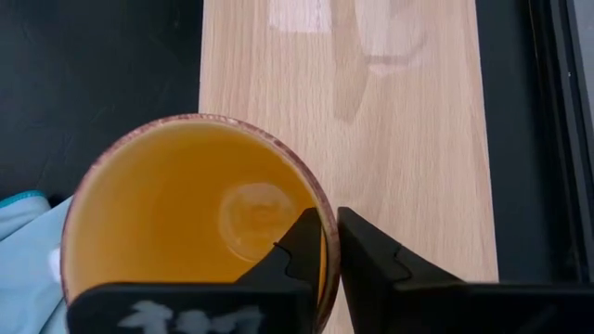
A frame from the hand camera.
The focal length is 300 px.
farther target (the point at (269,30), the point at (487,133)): the point at (487,133)
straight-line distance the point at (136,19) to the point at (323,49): 17 cm
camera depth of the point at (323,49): 21 cm
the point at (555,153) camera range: 24 cm
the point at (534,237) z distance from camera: 24 cm
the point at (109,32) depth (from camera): 25 cm
